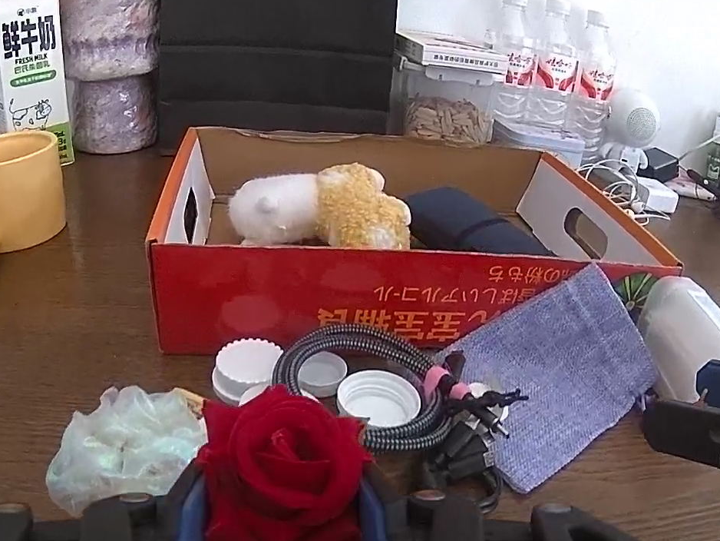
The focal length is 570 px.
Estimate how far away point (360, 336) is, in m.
0.304
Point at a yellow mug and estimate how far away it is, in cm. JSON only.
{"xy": [8, 184], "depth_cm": 39.1}
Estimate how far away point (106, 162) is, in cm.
60.4
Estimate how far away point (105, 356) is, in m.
0.322
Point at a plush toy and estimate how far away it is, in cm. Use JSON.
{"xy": [340, 204], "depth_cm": 39.7}
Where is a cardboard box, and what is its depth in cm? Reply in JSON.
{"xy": [216, 291], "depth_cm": 29.8}
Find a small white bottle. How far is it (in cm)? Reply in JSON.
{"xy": [549, 97], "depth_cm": 63.1}
